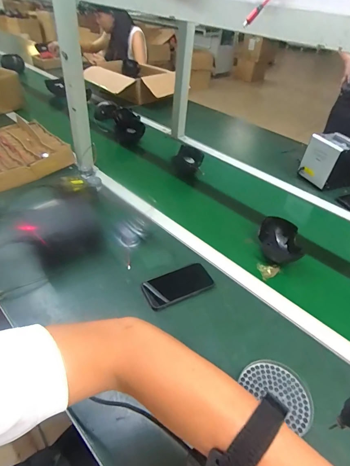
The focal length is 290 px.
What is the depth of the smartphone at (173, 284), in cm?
61.9
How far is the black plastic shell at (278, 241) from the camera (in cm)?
70.9
